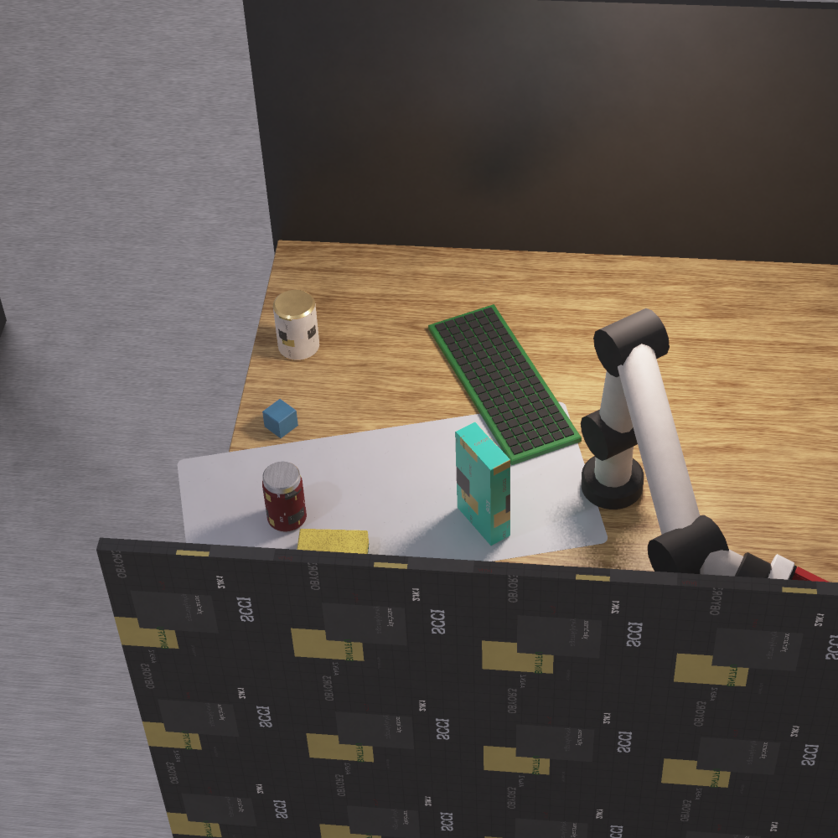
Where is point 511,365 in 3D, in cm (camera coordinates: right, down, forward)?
(16.2, -9.3, 314.5)

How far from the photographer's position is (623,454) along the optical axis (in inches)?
112.90

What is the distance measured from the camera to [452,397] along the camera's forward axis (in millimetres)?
3120

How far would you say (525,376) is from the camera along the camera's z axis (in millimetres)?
3124

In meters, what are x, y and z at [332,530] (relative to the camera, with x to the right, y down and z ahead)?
(-0.139, 0.180, 2.884)

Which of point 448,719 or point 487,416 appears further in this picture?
point 487,416

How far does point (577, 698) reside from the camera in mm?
2430

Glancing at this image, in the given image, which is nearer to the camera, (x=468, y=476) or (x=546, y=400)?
(x=468, y=476)

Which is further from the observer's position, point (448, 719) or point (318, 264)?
point (318, 264)

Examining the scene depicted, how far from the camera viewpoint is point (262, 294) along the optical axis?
4199mm

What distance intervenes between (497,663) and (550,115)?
3.734 ft

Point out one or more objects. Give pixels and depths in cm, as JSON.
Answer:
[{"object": "keyboard", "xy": [504, 385], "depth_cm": 311.2}, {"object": "can", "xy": [296, 324], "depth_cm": 312.4}]

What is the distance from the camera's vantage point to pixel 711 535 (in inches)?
97.54

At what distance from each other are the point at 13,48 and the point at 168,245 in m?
0.964

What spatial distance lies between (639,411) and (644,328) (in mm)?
136

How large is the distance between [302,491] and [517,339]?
0.542 m

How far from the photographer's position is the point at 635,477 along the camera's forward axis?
2936 mm

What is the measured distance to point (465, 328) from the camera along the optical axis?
3211 mm
